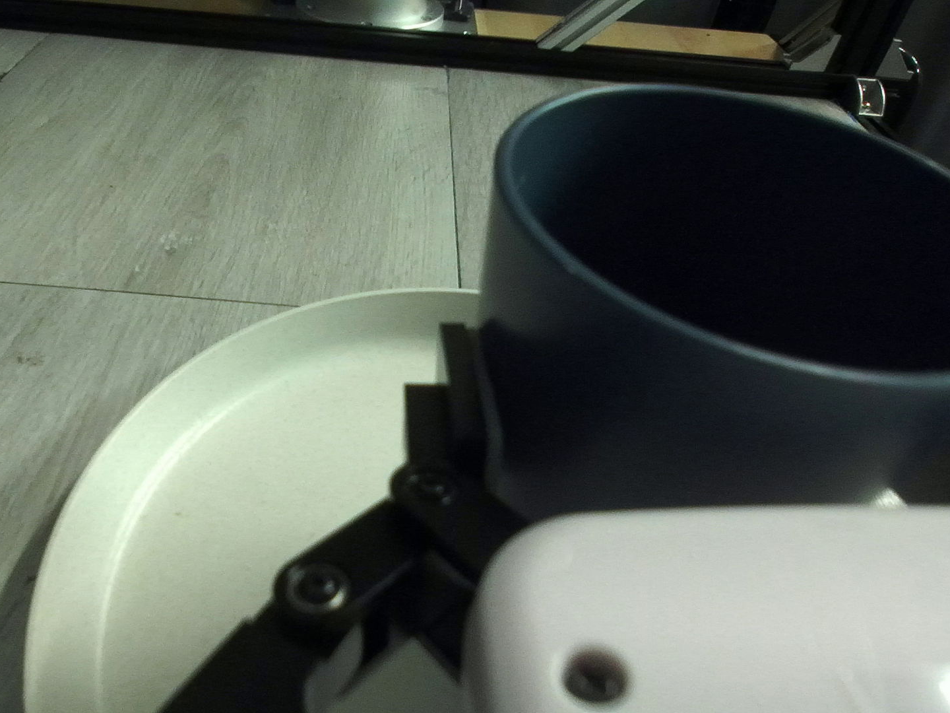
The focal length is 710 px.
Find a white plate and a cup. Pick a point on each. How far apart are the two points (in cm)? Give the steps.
White plate: at (251, 456), depth ≈ 25.5 cm
Cup: at (752, 320), depth ≈ 15.9 cm
Offset in the image plane ≈ 13.8 cm
Depth offset = 25.5 - 15.9 = 9.6 cm
Distance = √(offset in the image plane² + depth offset²) = √(13.8² + 9.6²) = 16.8 cm
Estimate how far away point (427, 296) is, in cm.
29.8
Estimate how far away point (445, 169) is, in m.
0.427
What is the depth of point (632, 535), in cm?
7.8
